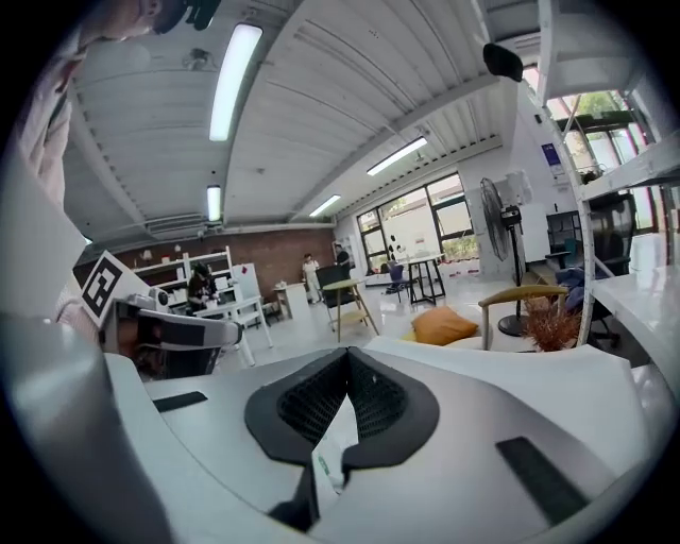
I'd like the distance from the camera to the spot at x=309, y=318.
Answer: Around 3.35m.
how far away is the spot at x=452, y=256 from the spot at x=369, y=141
Answer: Close to 3.23m.
Would you say the spot at x=294, y=283 or the spot at x=254, y=286 is farther from the camera?
Answer: The more distant is the spot at x=294, y=283.
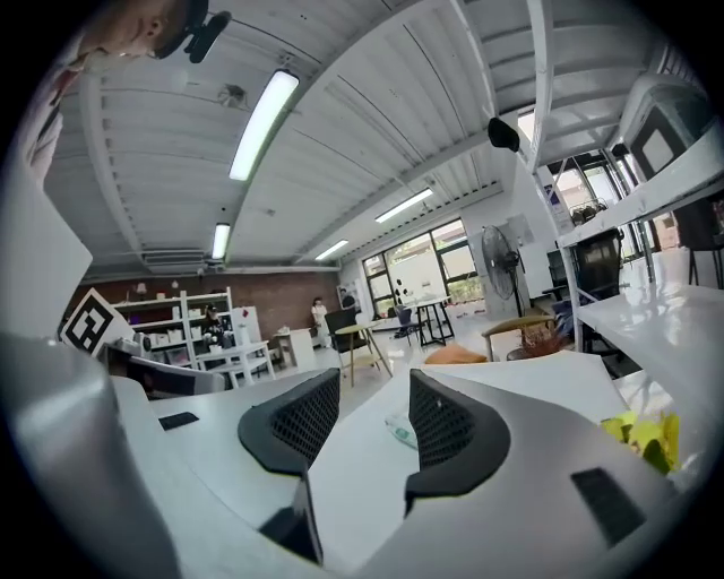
I'd like the distance from the camera to the pack at pixel x=399, y=430.
Answer: Around 0.29m.
how far away is the spot at x=310, y=304 from the spot at x=446, y=191
Answer: Close to 4.90m.
Would you say the spot at x=355, y=255 or the spot at x=446, y=191 is farther from the camera?
Answer: The more distant is the spot at x=355, y=255.
